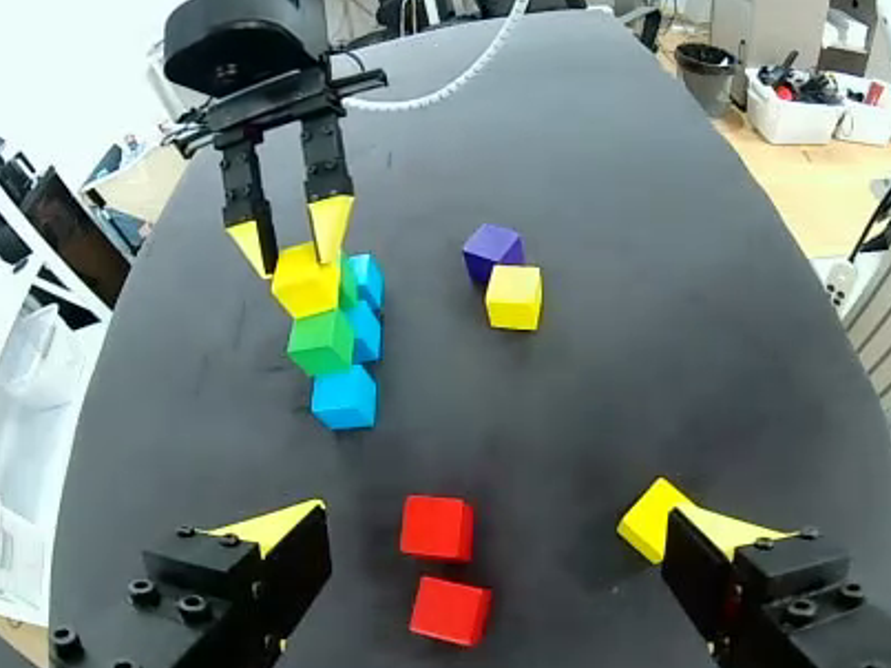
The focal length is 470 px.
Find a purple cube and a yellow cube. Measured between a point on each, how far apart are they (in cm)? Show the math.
Purple cube: at (496, 246), depth ≈ 31.2 cm
Yellow cube: at (514, 286), depth ≈ 29.2 cm
Offset across the image ≈ 3.2 cm
Depth offset = 31.2 - 29.2 = 2.0 cm
Distance = sqrt(offset across the image^2 + depth offset^2) = sqrt(3.2^2 + 2.0^2) = 3.8 cm
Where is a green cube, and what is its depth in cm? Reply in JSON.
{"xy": [323, 339], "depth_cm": 25.2}
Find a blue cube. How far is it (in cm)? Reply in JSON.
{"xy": [343, 397], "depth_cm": 26.6}
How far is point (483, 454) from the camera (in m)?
0.266
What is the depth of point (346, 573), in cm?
23.5
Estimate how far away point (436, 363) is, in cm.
30.5
